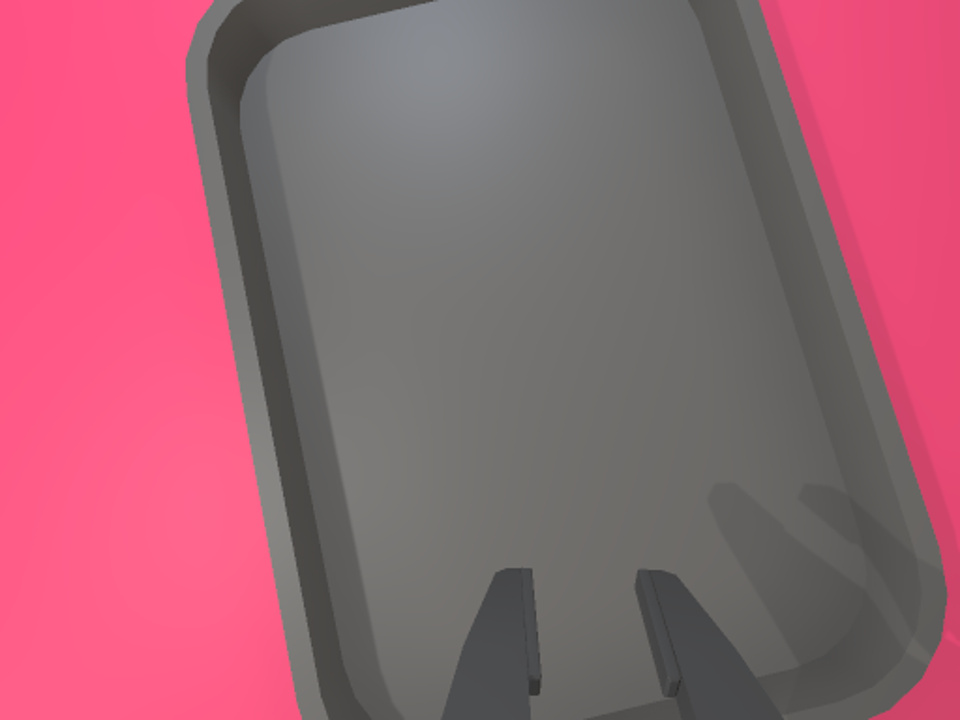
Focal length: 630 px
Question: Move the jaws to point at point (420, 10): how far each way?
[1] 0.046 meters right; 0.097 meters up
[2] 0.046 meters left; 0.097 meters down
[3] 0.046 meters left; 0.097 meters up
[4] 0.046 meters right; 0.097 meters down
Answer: 3

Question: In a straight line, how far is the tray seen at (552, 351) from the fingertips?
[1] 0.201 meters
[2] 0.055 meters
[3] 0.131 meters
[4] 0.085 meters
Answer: 3

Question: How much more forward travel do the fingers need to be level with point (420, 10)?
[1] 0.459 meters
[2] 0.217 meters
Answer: 2

